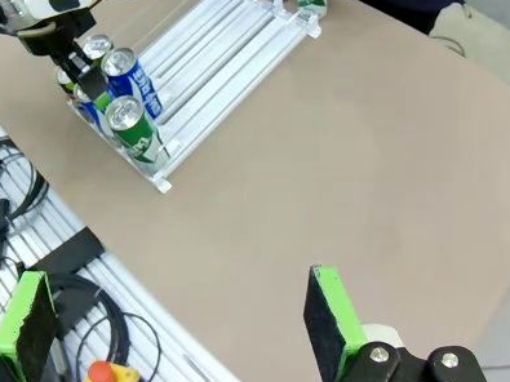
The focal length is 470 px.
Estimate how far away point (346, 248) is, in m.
0.584
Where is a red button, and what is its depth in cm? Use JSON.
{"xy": [101, 372], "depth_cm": 62.3}
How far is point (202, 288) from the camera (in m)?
0.604
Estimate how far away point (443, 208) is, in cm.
57.3
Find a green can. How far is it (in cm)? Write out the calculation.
Pixel: (129, 123)
Endpoints: (119, 139), (151, 122)
Size in the image = sqrt((151 - 119)**2 + (139 - 122)**2) = 36 px
True size ~ 4.7 cm
Depth = focal length * true size / size in the image = 470 * 4.7 / 36 = 61.4 cm
